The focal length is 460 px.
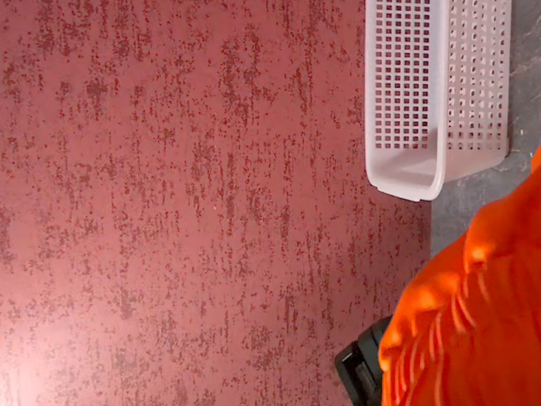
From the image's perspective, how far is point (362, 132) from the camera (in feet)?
2.426

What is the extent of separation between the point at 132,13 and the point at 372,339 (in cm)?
62.3

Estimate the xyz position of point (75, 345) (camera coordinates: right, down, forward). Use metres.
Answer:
(-0.255, 0.185, 0.737)

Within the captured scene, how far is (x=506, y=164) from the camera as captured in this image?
18.99 inches

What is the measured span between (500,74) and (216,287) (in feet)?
1.636

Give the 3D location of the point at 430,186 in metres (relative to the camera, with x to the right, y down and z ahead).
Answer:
(0.172, -0.017, 0.472)

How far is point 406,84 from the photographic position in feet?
2.157

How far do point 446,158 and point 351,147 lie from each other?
0.310 m

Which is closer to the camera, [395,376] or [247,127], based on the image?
[395,376]

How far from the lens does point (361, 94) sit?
2.410 ft

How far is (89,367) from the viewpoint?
2.432 feet

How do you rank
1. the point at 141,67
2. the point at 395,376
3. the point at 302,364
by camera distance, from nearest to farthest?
1. the point at 395,376
2. the point at 141,67
3. the point at 302,364

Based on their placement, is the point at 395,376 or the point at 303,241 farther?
the point at 303,241

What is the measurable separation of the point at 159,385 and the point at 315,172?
14.75 inches

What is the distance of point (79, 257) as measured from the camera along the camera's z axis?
728mm

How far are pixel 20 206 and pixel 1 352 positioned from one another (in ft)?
0.609

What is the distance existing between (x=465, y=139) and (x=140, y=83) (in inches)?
18.34

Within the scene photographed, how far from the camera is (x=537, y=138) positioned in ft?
1.389

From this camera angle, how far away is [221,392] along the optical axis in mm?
759

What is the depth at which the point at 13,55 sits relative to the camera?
700mm

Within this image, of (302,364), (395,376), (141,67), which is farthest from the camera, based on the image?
(302,364)

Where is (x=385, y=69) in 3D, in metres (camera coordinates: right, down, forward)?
(0.170, -0.185, 0.661)
